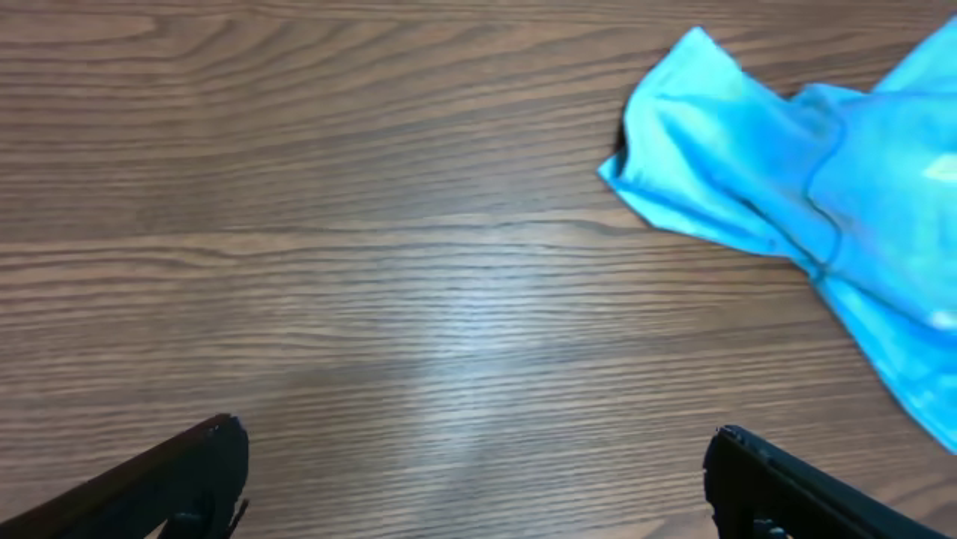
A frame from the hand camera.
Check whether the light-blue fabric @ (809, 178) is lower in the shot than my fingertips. No.
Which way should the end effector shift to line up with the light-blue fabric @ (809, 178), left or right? Right!
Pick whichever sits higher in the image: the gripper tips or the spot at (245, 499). The gripper tips.
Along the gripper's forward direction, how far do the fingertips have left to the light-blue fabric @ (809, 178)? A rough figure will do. Approximately 209 mm.
